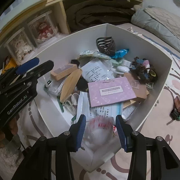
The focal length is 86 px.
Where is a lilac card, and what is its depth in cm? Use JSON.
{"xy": [110, 91], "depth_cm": 17.8}
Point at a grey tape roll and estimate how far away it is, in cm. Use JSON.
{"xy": [100, 128], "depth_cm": 16.2}
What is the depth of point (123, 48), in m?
0.272
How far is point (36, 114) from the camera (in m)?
0.201
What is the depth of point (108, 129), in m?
0.159
